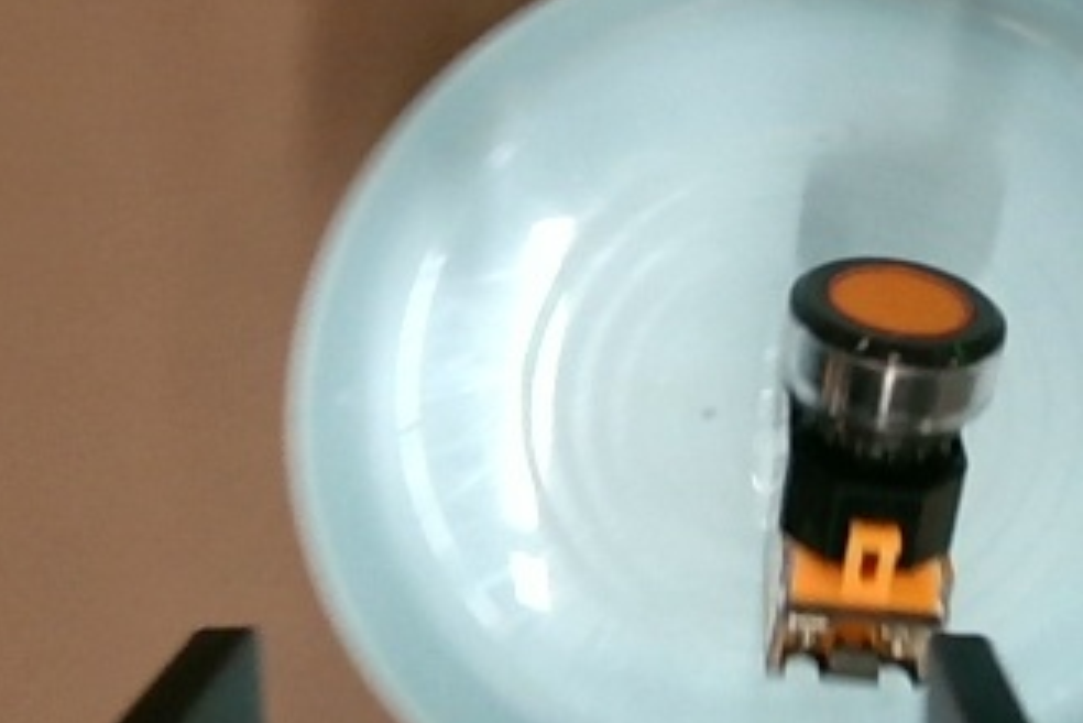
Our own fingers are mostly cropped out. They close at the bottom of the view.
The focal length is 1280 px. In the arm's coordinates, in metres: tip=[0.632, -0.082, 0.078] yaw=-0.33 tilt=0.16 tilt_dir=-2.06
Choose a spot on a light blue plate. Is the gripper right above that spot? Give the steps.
Light blue plate: pixel (599, 420)
Going straight down, the gripper lands at: (629, 469)
Offset right in the image ≈ -0.005 m
Offset up in the image ≈ 0.010 m
Image right, in the arm's axes = (cos(yaw), sin(yaw)) = (cos(-0.33), sin(-0.33)) = (0.946, -0.324)
Image up, in the arm's axes = (-sin(yaw), cos(yaw)) = (0.324, 0.946)
Move = offset right × image right + offset up × image up = -0.005 × (0.946, -0.324) + 0.010 × (0.324, 0.946) = (-0.001, 0.011) m
Target = tip + move = (0.632, -0.082) + (-0.001, 0.011) = (0.631, -0.071) m
Distance to move = √((-0.001)² + 0.011²) = 0.011 m
Lined up (within 0.02 m)? 0.011 < 0.02, so yes
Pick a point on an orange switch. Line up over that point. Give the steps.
Orange switch: pixel (879, 460)
Going straight down, the gripper lands at: (629, 469)
Offset right in the image ≈ 0.042 m
Offset up in the image ≈ 0.017 m
Image right, in the arm's axes = (cos(yaw), sin(yaw)) = (cos(-0.33), sin(-0.33)) = (0.946, -0.324)
Image up, in the arm's axes = (-sin(yaw), cos(yaw)) = (0.324, 0.946)
Move = offset right × image right + offset up × image up = 0.042 × (0.946, -0.324) + 0.017 × (0.324, 0.946) = (0.045, 0.002) m
Target = tip + move = (0.632, -0.082) + (0.045, 0.002) = (0.677, -0.080) m
Distance to move = √(0.045² + 0.002²) = 0.045 m
Lined up before the move (within 0.02 m)? 0.045 ≥ 0.02, so no
